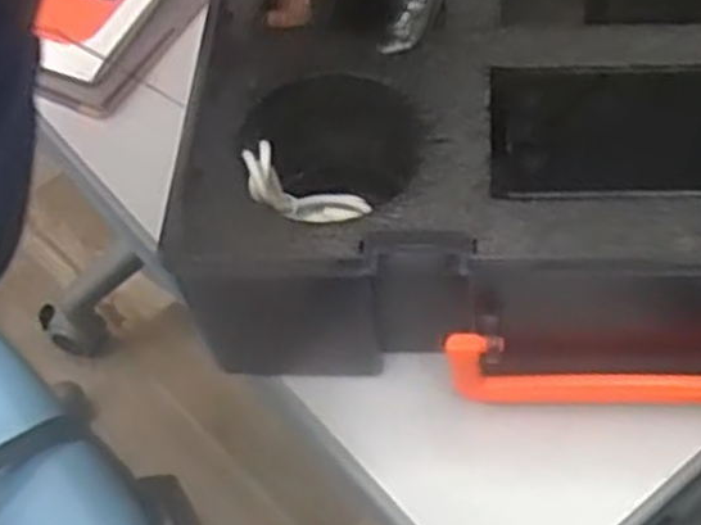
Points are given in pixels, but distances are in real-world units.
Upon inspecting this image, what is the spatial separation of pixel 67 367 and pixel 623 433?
2.742 ft

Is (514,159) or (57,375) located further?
(57,375)

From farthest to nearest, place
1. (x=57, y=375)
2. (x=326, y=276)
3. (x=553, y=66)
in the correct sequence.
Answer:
(x=57, y=375) > (x=553, y=66) > (x=326, y=276)

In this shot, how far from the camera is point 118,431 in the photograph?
1.043 meters

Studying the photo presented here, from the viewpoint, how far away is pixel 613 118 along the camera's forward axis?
1.097 feet

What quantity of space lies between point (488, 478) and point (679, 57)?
6.34 inches

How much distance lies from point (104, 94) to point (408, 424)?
0.678ft

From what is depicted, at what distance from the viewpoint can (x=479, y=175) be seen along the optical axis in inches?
12.79

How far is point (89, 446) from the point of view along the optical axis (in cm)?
66.9

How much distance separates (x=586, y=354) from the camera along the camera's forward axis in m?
0.331

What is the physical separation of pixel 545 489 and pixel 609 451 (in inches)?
1.07

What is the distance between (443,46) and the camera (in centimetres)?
35.7

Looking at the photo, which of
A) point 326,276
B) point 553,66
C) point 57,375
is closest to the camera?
point 326,276

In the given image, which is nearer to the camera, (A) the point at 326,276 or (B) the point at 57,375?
(A) the point at 326,276

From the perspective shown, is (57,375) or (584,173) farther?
(57,375)

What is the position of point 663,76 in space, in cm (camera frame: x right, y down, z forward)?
(10.8, -6.4, 34.1)

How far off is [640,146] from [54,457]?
1.530ft

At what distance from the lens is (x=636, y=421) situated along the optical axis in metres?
0.345

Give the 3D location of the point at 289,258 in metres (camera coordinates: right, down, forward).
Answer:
(-0.019, -0.001, 0.309)

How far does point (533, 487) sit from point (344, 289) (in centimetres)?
9.8

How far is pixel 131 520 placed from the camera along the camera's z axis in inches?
25.43

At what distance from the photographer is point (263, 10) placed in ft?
1.259

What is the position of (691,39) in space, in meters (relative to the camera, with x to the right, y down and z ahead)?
(0.121, -0.079, 0.352)
